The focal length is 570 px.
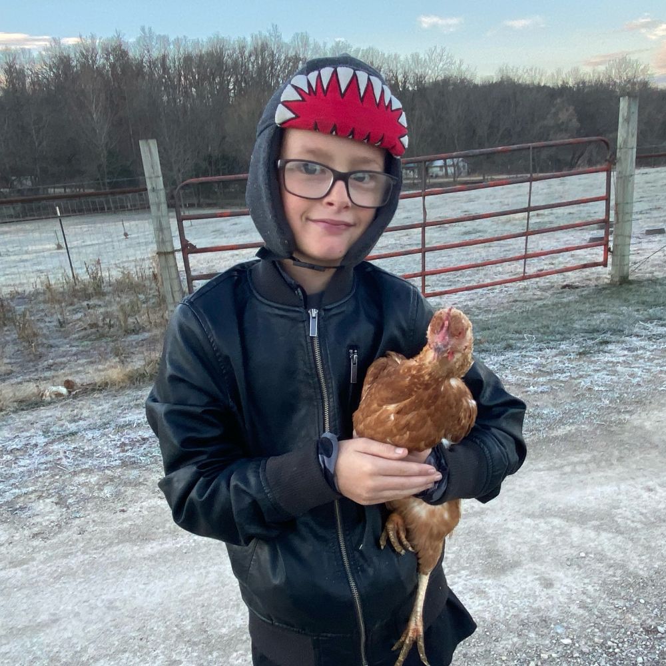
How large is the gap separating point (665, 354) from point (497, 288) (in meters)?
3.00

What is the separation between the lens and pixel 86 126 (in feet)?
120

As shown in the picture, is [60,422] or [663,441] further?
[60,422]

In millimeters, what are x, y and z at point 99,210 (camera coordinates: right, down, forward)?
(-6460, -3400, 15734)

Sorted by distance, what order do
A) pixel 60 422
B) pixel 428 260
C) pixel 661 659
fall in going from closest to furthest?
pixel 661 659 → pixel 60 422 → pixel 428 260

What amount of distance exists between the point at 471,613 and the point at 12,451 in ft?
10.1

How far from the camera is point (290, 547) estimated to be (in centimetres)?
136

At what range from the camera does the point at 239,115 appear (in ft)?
115

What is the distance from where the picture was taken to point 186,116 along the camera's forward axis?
131ft

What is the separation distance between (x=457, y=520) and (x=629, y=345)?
4.07m

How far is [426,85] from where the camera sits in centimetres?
4747

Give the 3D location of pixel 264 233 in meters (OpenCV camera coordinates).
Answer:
(-0.17, -0.24, 1.36)

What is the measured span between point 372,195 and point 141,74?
50.0 meters

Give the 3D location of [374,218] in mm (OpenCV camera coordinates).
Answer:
(108, -297, 1471)

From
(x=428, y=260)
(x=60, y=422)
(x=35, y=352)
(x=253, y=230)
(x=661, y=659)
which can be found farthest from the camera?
(x=253, y=230)

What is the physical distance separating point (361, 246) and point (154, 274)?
767cm

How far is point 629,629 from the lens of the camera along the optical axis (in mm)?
2182

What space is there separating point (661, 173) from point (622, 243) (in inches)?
849

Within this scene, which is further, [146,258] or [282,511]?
[146,258]

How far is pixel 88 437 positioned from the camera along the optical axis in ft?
12.8

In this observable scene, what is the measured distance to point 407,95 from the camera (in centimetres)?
4522

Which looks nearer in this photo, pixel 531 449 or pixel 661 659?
pixel 661 659

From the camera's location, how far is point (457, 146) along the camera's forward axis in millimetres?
40375
